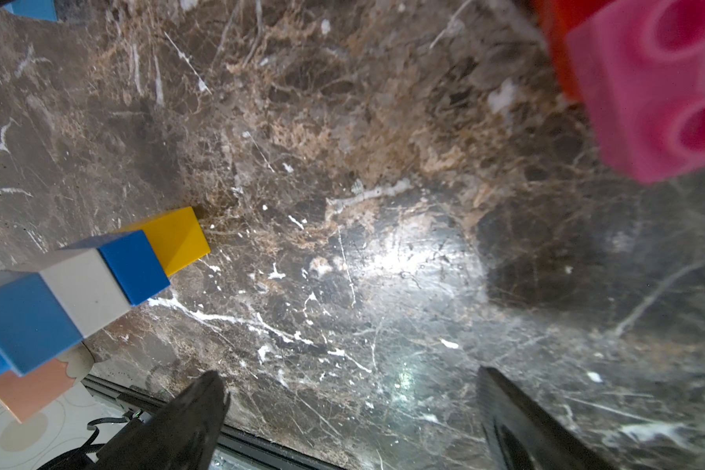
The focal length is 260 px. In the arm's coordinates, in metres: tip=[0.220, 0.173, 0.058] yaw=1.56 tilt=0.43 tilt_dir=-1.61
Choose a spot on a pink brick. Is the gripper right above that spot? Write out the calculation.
Pink brick: at (647, 49)
Spot straight below the gripper: (392, 297)
Gap right in the picture ≈ 0.048 m
Gap up in the picture ≈ 0.094 m
Picture right, in the arm's axes = (cos(yaw), sin(yaw)) = (cos(1.56), sin(1.56)) = (0.011, 1.000)
Picture up, in the arm's axes = (-sin(yaw), cos(yaw)) = (-1.000, 0.011)
Move = gap right × picture right + gap up × picture up = 0.048 × (0.011, 1.000) + 0.094 × (-1.000, 0.011) = (-0.093, 0.049) m
Goal = tip + move = (0.220, 0.173) + (-0.093, 0.049) = (0.127, 0.222) m
Length of the move = √((-0.093)² + 0.049²) = 0.105 m
Lined up (within 0.02 m)? 0.105 ≥ 0.02, so no
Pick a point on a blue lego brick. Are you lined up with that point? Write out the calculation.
Blue lego brick: at (130, 258)
Spot straight below the gripper: (392, 297)
Gap right in the picture ≈ -0.120 m
Gap up in the picture ≈ 0.019 m
Picture right, in the arm's axes = (cos(yaw), sin(yaw)) = (cos(1.56), sin(1.56)) = (0.011, 1.000)
Picture up, in the arm's axes = (-sin(yaw), cos(yaw)) = (-1.000, 0.011)
Move = gap right × picture right + gap up × picture up = -0.120 × (0.011, 1.000) + 0.019 × (-1.000, 0.011) = (-0.020, -0.120) m
Goal = tip + move = (0.220, 0.173) + (-0.020, -0.120) = (0.200, 0.053) m
Length of the move = √((-0.020)² + (-0.120)²) = 0.122 m
Lined up (within 0.02 m)? 0.122 ≥ 0.02, so no
